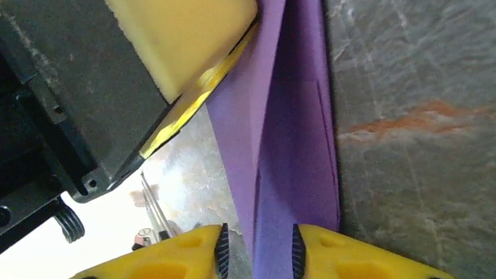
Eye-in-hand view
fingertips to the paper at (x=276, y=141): 31 millimeters
